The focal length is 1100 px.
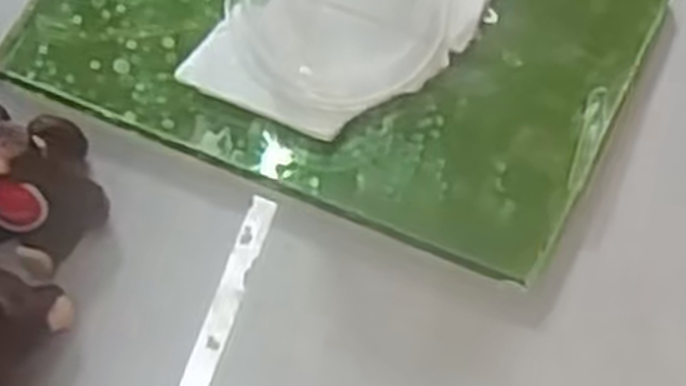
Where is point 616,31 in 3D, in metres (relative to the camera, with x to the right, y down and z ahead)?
(0.050, -0.029, 0.201)

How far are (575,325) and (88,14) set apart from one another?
0.332ft

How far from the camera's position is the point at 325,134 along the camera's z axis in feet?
0.620

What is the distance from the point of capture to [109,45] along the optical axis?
195 mm

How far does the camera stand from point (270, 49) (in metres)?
0.192

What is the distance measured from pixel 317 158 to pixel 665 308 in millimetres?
64

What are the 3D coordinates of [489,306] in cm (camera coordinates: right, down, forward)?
(2.5, 1.9, 18.6)

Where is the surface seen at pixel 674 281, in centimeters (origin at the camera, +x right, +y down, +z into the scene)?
(5.6, 1.5, 18.8)

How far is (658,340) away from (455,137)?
0.157 feet

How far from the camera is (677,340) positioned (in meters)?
0.184

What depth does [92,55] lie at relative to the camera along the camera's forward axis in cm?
19.4

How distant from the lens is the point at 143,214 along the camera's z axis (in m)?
0.190

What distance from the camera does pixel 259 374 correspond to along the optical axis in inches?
7.16

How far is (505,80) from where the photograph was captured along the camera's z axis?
19.6 centimetres

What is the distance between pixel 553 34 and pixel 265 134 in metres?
0.055

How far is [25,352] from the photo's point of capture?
0.172m

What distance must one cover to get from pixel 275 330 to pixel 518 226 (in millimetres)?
45
